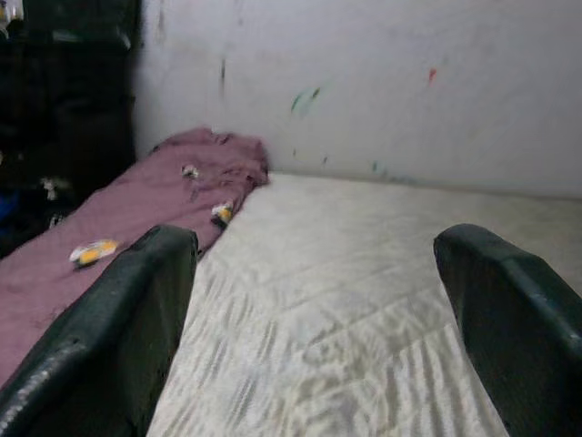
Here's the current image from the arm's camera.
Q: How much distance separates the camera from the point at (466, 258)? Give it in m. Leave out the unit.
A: 0.09
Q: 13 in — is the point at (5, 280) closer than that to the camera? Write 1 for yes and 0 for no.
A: 0
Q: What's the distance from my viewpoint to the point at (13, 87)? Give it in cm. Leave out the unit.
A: 104
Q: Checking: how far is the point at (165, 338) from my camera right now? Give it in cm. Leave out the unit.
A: 8
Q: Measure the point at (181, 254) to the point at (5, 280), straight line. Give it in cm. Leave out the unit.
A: 89
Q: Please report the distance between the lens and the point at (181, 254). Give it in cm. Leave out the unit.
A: 9
